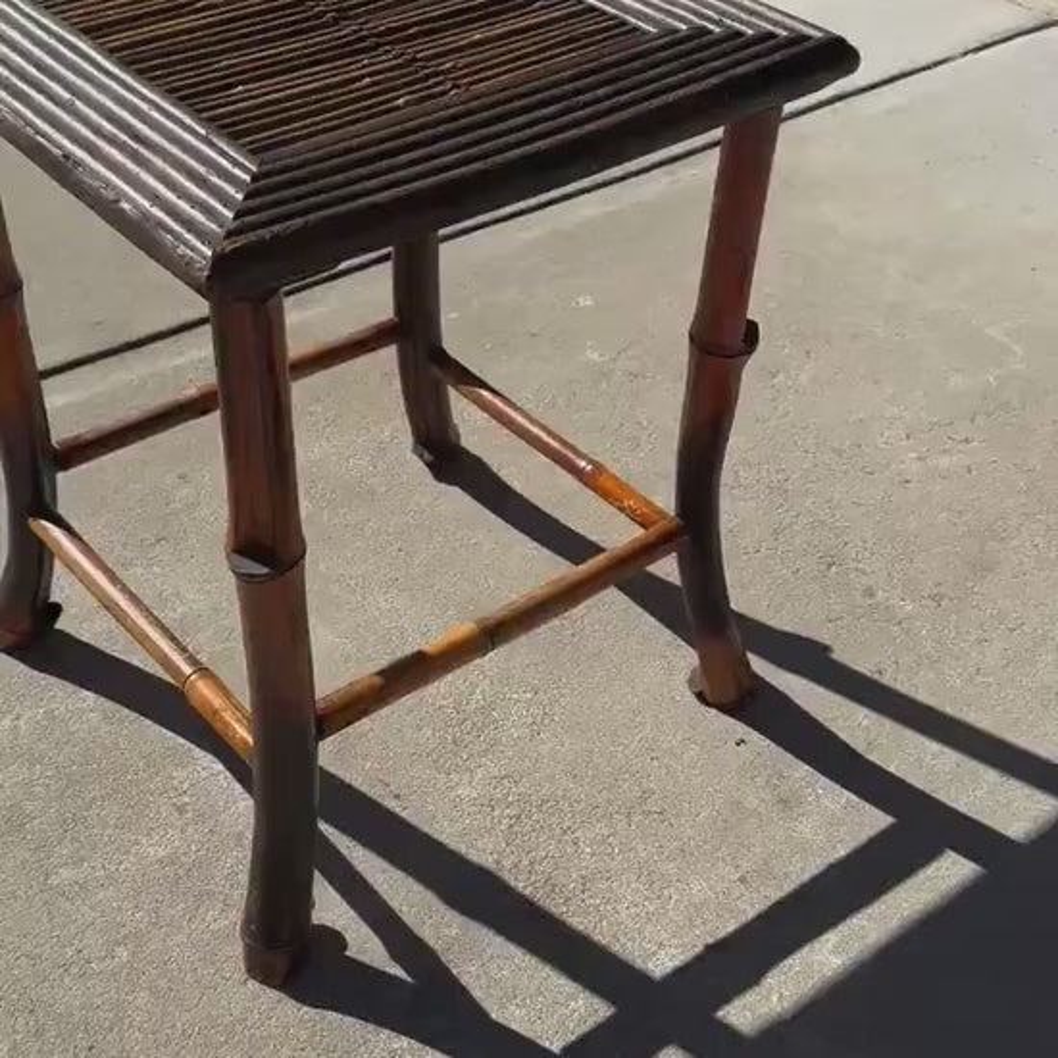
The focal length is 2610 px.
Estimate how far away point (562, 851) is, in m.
1.763
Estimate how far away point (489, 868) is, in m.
1.748
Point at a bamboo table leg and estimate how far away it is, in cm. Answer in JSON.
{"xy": [270, 626], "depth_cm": 152.2}
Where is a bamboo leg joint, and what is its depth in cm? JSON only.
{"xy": [262, 566], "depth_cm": 149.3}
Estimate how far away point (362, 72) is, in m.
1.487
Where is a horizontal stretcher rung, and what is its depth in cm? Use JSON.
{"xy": [495, 628], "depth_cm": 166.1}
